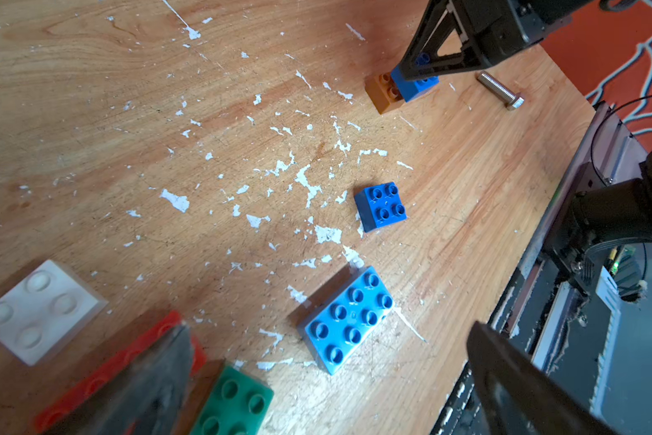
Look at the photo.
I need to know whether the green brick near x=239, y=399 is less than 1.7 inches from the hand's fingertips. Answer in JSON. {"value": false}
